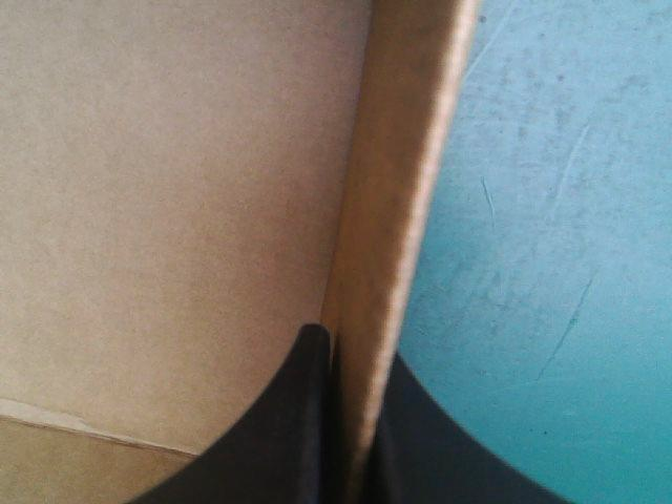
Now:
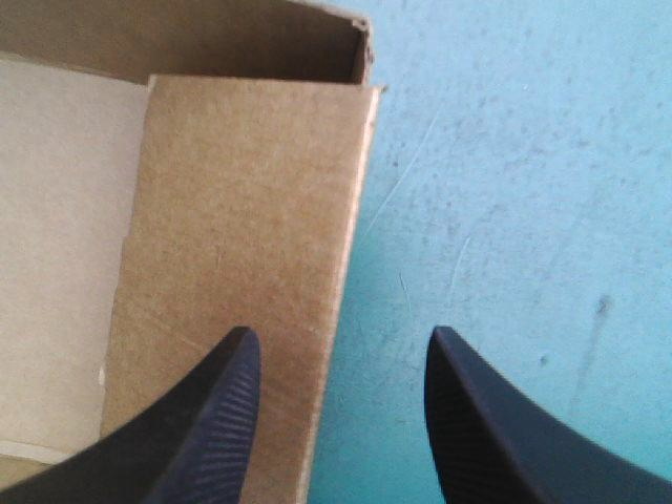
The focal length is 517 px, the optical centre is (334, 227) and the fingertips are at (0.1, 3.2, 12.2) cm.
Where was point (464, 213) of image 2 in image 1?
[583, 91]
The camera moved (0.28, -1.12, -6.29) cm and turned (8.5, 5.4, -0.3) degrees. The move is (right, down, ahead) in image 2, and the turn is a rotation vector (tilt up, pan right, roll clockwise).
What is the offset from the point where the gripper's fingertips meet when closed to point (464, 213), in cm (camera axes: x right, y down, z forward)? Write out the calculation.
Match in image 1: (583, 91)
Lens distortion: small
With the camera's turn undone = (583, 91) rotated by (-8.5, -5.4, 0.3) degrees = (520, 175)
Parallax in x = 520 − 464 = 56 px
Pixels from centre = 520 − 334 = 186 px
Depth = (focal length × move right − pixels from centre × move ahead) ÷ parallax = (517 × 0.28 − 186 × (-6.29)) ÷ 56 = (144.76 − (-1169.94)) ÷ 56 = 1314.7 ÷ 56 = 23.5 cm
Right of the camera = (x − centre x) × depth ÷ focal length = (464 − 334) × 23.5 ÷ 517 = 5.9 cm
Down from the camera = (y − centre y) × depth ÷ focal length = (213 − 227) × 23.5 ÷ 517 = -0.6 cm
Offset = (right, down, depth) − fingertips = (5.9, -0.6, 23.5) − (0.1, 3.2, 12.2) = (5.8, -3.8, 11.3) cm
If I closed now, would that point be between the fingertips? no
